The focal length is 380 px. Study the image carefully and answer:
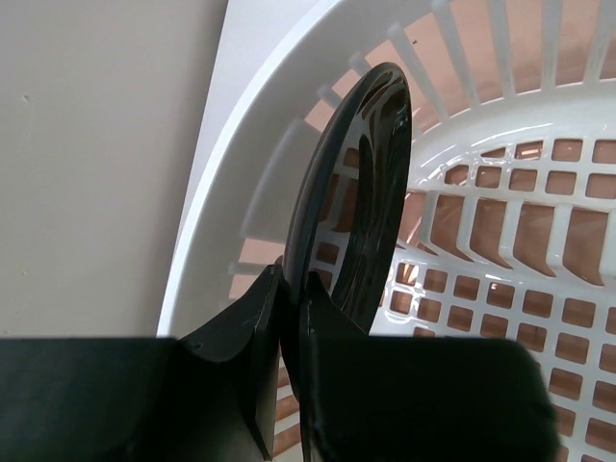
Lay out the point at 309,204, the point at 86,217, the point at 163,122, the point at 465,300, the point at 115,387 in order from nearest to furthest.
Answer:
the point at 115,387 < the point at 309,204 < the point at 465,300 < the point at 86,217 < the point at 163,122

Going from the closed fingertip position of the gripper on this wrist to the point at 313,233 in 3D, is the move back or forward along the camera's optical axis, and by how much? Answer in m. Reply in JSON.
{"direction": "back", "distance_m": 0.043}

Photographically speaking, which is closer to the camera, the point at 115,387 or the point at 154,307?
the point at 115,387

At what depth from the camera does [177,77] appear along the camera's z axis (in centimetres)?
43.0

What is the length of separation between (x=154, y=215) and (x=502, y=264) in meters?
0.362

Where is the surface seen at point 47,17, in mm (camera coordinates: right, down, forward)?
(-222, -185, 319)

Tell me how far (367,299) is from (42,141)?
322 mm

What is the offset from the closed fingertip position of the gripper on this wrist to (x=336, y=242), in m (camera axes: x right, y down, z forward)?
(0.018, -0.014, 0.006)

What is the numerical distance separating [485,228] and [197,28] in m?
0.392

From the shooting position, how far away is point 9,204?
1.041 feet

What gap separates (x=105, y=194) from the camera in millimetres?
385

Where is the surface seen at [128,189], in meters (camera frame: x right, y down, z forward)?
(-0.193, -0.049, 0.405)

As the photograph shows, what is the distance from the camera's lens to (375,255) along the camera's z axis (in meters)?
0.183

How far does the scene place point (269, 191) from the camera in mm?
222

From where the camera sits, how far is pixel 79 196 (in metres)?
0.364

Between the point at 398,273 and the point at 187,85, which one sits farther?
the point at 187,85

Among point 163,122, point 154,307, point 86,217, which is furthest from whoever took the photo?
point 154,307

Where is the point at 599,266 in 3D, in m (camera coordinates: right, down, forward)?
(0.168, 0.018, 0.215)

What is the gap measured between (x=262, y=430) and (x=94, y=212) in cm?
37.3

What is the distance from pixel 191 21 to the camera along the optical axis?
432 millimetres

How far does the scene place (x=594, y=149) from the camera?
0.236 metres

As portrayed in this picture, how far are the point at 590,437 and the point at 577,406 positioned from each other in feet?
0.055

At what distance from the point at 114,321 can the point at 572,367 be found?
1.380ft

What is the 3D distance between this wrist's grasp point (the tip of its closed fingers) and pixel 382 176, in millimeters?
62

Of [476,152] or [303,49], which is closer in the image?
[303,49]

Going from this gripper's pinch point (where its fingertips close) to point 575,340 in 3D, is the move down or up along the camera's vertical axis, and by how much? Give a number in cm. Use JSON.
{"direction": "down", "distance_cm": 4.8}

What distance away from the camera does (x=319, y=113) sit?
8.55 inches
